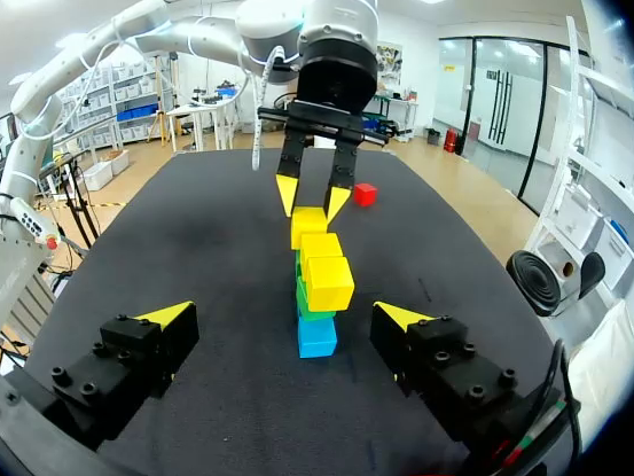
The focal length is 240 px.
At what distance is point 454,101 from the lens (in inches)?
141.73

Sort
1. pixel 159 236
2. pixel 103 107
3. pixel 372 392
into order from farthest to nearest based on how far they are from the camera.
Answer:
1. pixel 103 107
2. pixel 159 236
3. pixel 372 392

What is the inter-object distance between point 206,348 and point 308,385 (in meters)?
0.101

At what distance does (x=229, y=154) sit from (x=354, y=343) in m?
0.582

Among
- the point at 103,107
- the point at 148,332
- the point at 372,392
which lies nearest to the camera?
the point at 148,332

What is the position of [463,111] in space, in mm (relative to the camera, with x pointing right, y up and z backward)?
(2826, 2261, -3472)

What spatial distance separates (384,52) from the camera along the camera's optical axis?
342.2 cm

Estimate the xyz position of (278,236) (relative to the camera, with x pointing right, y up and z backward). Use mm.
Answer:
(-56, 2, -346)

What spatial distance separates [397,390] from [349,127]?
25.5cm

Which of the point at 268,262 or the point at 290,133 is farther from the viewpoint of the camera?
the point at 268,262

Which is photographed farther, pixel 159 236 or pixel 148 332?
pixel 159 236

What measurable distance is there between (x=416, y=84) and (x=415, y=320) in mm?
5258

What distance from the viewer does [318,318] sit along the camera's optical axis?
20.6cm

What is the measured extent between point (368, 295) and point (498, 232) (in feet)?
7.556

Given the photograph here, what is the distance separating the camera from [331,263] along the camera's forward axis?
0.599 feet

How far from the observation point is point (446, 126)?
4028mm

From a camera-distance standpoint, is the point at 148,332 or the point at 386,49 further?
the point at 386,49

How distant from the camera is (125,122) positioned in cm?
303.3

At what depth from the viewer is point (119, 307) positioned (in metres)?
0.206

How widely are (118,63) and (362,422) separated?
5.238 metres

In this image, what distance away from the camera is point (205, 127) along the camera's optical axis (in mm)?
3473

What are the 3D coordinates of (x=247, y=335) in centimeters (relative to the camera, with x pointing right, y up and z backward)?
(-6.6, -9.6, -21.6)

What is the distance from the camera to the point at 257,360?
0.644ft
